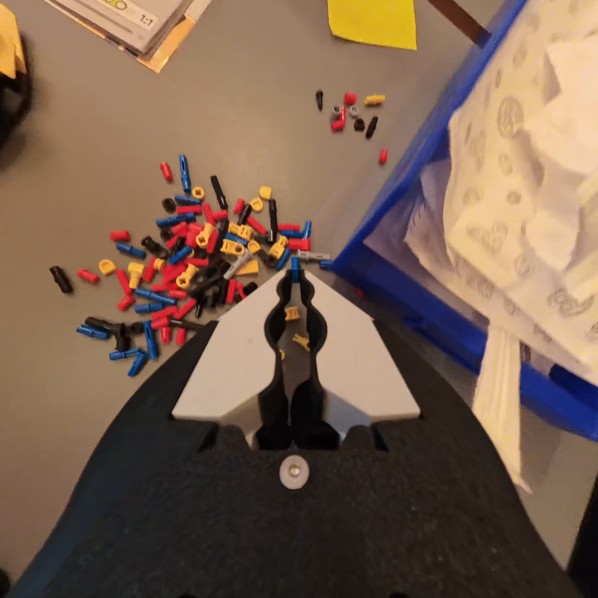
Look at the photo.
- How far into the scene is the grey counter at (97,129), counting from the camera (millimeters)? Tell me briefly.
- About 161 mm.
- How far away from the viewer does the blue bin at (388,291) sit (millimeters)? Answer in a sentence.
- It's about 140 mm away.
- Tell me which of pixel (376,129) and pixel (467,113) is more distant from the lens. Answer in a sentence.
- Pixel (376,129) lies farther out.
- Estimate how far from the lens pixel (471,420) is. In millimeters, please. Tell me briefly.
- Close to 62 mm.
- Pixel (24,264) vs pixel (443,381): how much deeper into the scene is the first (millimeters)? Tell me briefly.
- Looks like 76 mm.
